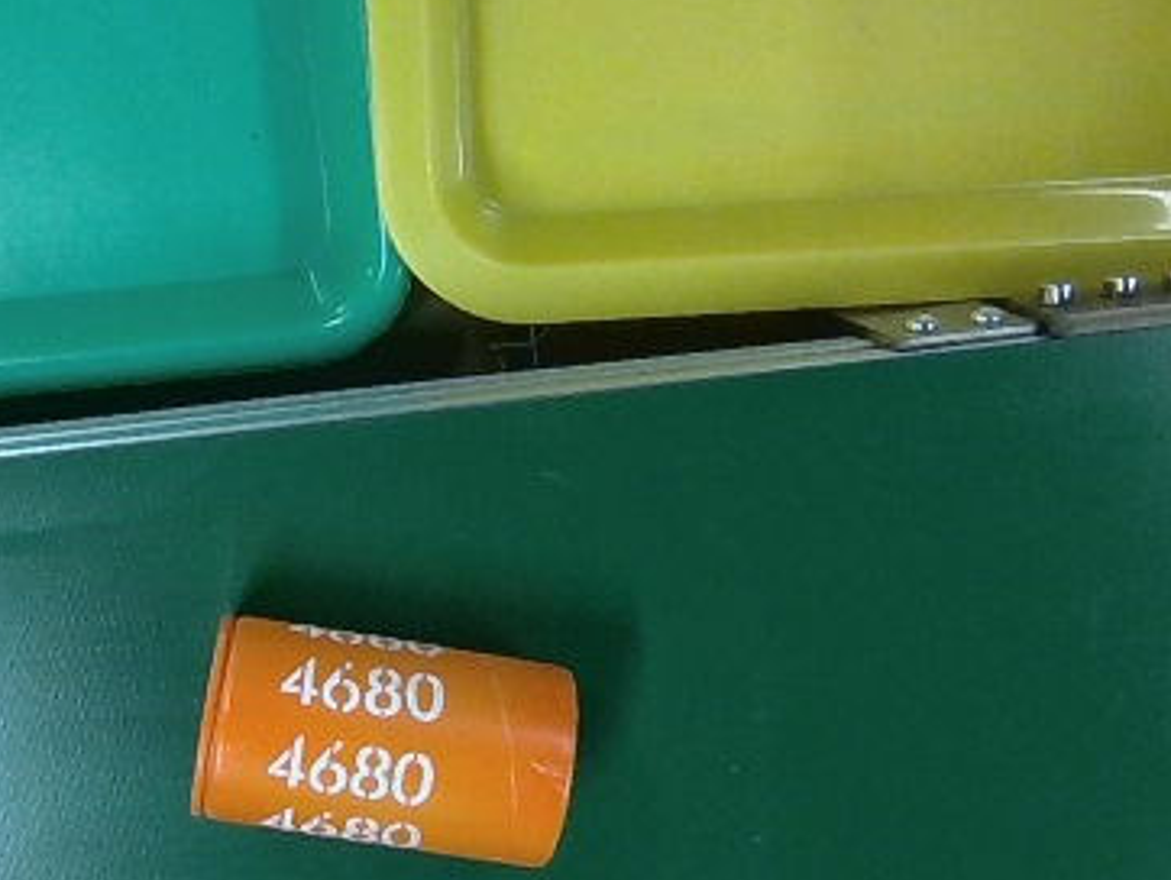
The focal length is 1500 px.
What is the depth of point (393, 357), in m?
0.40
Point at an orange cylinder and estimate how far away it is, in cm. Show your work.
Location: (373, 739)
Opposite edges: (204, 715), (572, 768)
Span in the image = sqrt((572 - 204)^2 + (768 - 715)^2) = 372 px
Actual span ≈ 8.2 cm
Depth = focal length * actual span / span in the image = 1500 * 8.2 / 372 = 33.1 cm
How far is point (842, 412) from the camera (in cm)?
33.6
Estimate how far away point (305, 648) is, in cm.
33.4
